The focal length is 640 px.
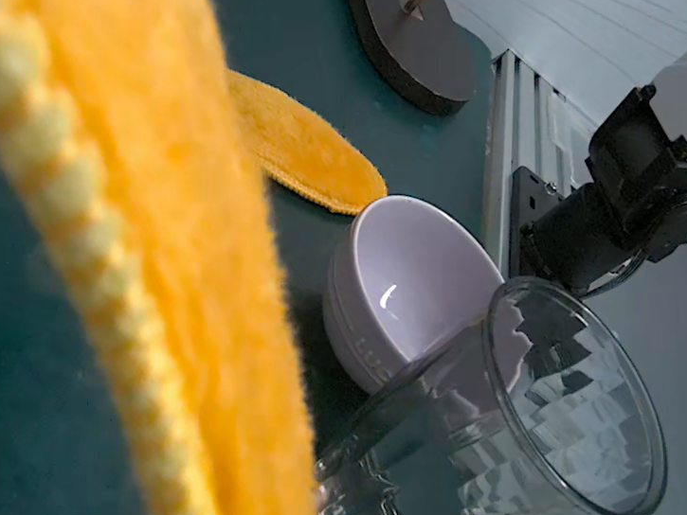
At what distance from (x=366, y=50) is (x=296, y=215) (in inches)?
8.51

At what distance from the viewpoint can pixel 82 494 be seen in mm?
238

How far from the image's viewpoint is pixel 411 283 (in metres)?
0.379

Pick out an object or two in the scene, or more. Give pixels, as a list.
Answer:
- mustard-orange insole (123, 141)

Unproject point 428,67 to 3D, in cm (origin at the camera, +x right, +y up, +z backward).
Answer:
(6.9, 15.0, -56.6)

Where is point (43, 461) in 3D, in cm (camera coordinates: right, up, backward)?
(-11.8, -7.5, -23.5)

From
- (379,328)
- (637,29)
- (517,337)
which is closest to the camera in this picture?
(517,337)

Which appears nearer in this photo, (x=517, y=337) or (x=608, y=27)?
(x=517, y=337)

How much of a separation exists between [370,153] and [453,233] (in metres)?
0.130

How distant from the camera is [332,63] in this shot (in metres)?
0.518

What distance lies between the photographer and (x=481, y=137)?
0.603 meters

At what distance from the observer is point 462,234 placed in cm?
37.6

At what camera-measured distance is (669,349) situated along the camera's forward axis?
592mm

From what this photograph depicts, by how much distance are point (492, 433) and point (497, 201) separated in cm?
37.5

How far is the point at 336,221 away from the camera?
42.0cm

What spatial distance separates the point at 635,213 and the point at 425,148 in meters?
0.159

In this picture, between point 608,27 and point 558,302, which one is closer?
point 558,302

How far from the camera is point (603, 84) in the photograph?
76.5cm
